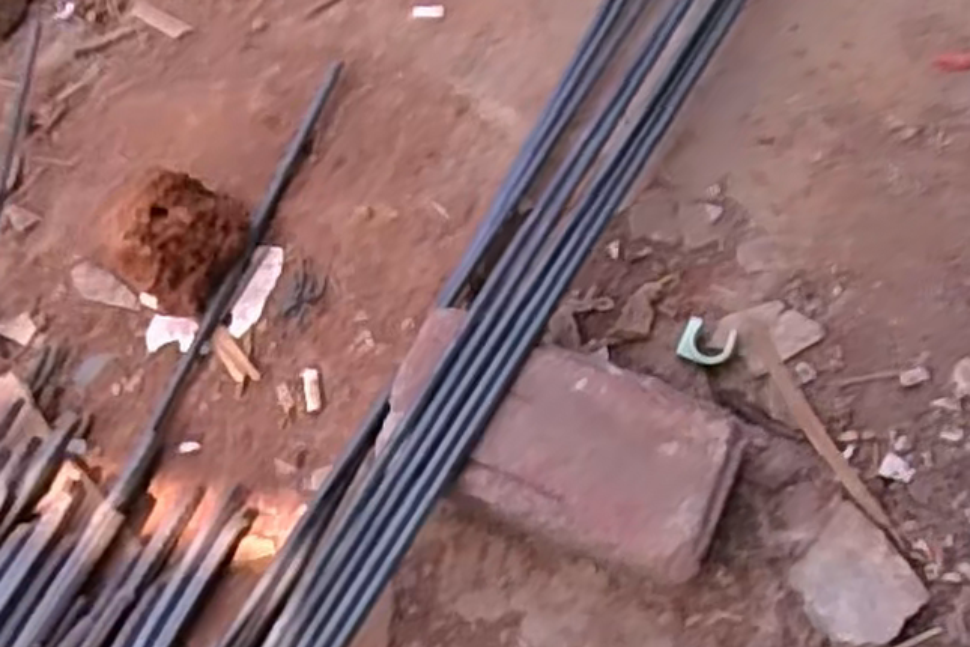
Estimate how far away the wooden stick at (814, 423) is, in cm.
61.9
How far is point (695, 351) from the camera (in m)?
0.638
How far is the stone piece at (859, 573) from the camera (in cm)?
57.5
